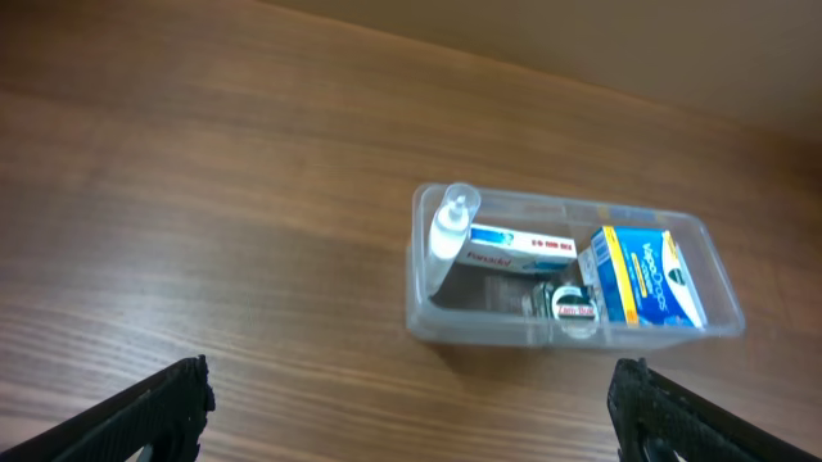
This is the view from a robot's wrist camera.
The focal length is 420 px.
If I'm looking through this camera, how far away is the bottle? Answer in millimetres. Around 337 millimetres.
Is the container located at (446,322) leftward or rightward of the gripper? Right.
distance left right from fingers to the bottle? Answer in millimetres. 37 millimetres to the right.
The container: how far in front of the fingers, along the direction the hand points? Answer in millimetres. Around 212 millimetres.
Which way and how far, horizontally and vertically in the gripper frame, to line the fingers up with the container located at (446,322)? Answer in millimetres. 29 millimetres to the right, then 151 millimetres down.
